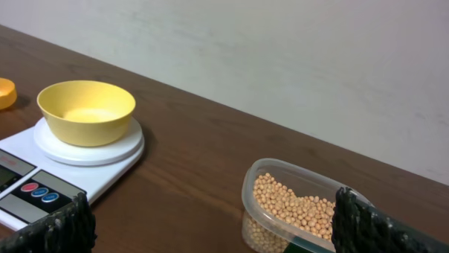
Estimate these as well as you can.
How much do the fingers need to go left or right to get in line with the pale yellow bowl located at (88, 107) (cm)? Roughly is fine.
left 18 cm
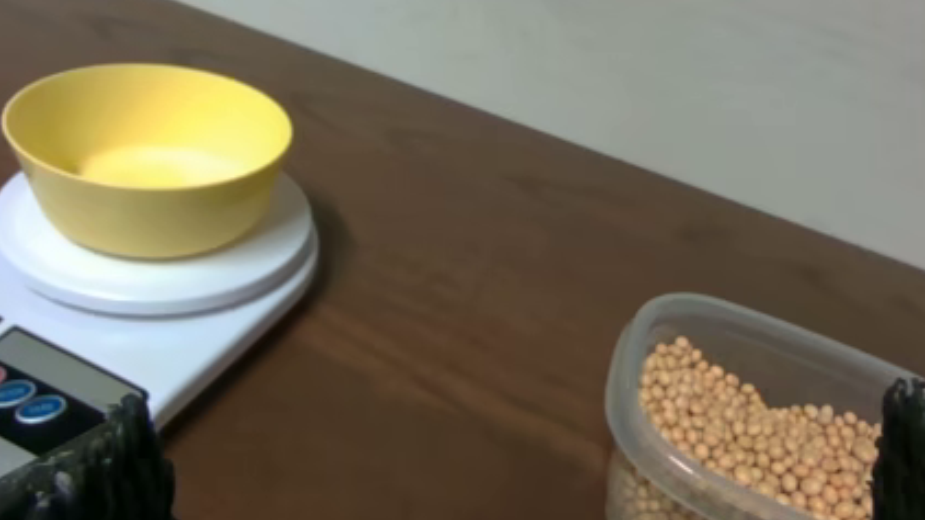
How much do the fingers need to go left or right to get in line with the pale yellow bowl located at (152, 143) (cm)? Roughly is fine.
left 18 cm
